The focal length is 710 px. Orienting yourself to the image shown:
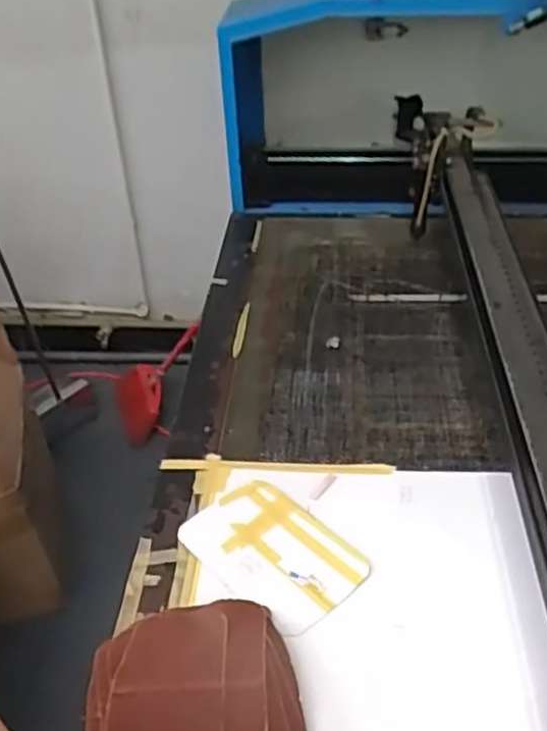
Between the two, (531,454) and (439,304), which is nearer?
(531,454)

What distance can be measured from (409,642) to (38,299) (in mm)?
1702

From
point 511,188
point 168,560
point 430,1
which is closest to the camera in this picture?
point 168,560

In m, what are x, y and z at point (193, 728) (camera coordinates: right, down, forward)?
(-0.065, 0.292, 0.543)

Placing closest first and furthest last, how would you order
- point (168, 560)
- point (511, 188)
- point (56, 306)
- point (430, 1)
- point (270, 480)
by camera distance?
1. point (168, 560)
2. point (270, 480)
3. point (430, 1)
4. point (511, 188)
5. point (56, 306)

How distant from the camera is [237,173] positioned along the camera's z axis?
1.379m

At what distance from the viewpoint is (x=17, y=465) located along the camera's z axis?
4.494 ft

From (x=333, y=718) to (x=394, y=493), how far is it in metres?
0.277

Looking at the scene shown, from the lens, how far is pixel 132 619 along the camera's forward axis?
0.697 meters

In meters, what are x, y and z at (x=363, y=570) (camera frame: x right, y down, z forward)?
(0.094, 0.215, 0.721)

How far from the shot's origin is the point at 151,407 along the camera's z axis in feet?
6.409

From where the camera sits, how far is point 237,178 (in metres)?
1.387

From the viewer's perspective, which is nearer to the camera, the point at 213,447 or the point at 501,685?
the point at 501,685

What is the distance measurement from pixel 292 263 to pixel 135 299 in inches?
35.11

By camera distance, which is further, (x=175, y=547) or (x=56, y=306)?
(x=56, y=306)

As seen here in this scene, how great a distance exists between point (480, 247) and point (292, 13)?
486 millimetres

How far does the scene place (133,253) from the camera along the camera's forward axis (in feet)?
6.671

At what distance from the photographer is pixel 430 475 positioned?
2.738ft

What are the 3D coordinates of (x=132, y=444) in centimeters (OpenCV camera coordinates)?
(-36.6, 20.8, 184.8)

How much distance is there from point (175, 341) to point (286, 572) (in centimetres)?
143.7

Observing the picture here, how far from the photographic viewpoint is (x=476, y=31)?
1.141 meters

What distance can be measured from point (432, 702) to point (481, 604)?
0.369 feet

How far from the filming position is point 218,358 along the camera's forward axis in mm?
1018
